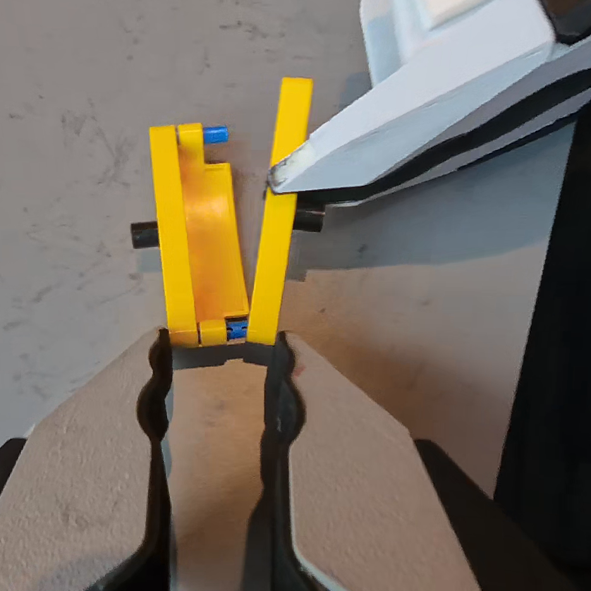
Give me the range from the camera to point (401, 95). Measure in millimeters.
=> 127 mm
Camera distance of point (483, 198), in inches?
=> 7.3 in
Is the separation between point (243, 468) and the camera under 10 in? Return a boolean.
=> true
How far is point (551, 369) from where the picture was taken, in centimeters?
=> 27.3 cm
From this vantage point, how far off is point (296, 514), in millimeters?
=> 75 mm
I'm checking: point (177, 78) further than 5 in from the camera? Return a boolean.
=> true
